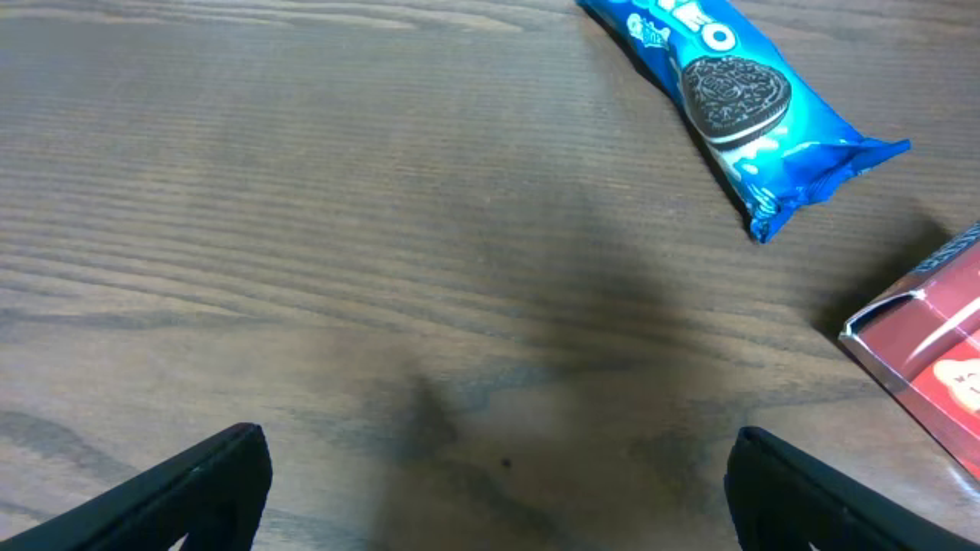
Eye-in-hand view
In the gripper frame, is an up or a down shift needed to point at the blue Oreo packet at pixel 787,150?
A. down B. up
B. up
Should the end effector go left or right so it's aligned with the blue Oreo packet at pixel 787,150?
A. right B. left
A. right
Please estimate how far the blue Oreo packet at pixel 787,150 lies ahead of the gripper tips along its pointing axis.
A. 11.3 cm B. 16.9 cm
A. 11.3 cm
